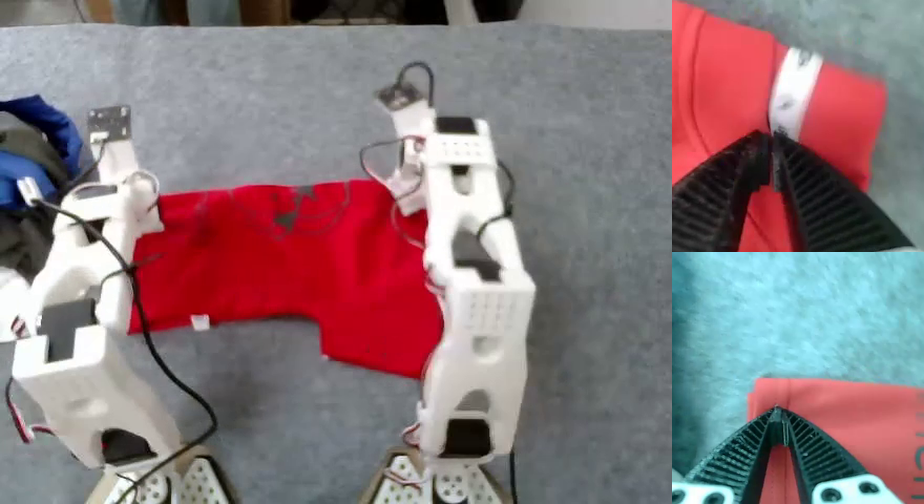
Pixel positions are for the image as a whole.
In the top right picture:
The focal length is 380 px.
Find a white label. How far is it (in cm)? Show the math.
Position in the image: (793, 91)
Opposite edges: (779, 131), (805, 51)
Span in pixels = √((805 - 779)² + (131 - 51)²) = 84 px
Actual span ≈ 2.7 cm
Distance = focal length · actual span / span in pixels = 380 · 2.7 / 84 = 12.2 cm
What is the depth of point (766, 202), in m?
0.13
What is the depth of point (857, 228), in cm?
8.8
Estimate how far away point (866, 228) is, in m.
0.09
